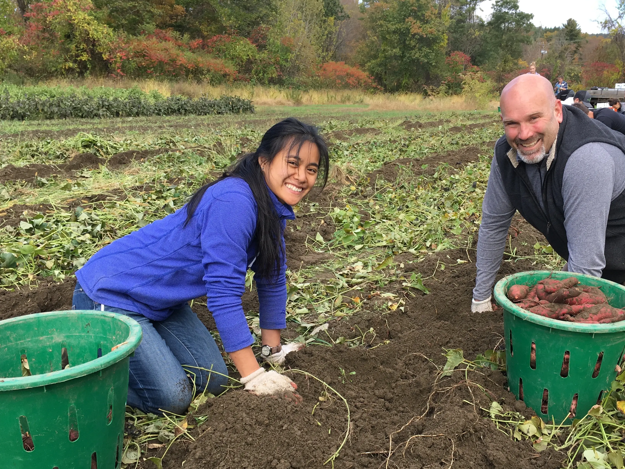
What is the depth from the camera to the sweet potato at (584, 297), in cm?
206.6
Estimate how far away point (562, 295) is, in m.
2.125
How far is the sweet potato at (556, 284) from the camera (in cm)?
221.1
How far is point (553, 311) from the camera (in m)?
2.031
